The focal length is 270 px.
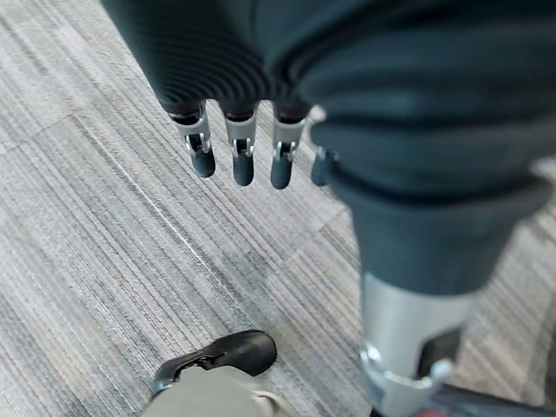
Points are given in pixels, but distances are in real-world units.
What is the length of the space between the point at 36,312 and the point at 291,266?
1.319 feet

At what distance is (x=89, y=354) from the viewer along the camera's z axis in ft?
1.36

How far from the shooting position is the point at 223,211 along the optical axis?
478mm

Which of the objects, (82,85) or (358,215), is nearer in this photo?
(358,215)

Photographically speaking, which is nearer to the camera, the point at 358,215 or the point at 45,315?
the point at 358,215

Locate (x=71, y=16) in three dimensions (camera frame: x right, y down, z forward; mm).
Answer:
(-413, -406, 523)

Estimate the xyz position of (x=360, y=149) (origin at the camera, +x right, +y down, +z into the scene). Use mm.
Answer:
(17, -17, 62)

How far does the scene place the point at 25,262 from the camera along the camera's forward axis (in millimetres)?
432

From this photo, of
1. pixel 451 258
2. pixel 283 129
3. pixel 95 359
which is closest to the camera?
pixel 451 258

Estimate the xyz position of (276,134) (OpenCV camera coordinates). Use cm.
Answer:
(-0.4, -5.2, 15.6)

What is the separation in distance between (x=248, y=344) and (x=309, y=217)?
233 millimetres

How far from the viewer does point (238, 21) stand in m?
0.06

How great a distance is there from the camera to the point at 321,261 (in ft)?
1.57

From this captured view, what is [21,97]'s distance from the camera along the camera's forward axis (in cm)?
47.7

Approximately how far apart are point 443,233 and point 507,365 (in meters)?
0.59

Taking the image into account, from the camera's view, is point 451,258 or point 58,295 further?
point 58,295

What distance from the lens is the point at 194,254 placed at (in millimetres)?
459

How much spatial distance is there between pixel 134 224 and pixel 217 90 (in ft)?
1.41

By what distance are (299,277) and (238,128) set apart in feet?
1.14

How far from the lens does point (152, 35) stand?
0.07m

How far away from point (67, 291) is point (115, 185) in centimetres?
18.5

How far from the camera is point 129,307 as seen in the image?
43.4cm

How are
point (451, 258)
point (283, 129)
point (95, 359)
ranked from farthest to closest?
point (95, 359) > point (283, 129) > point (451, 258)
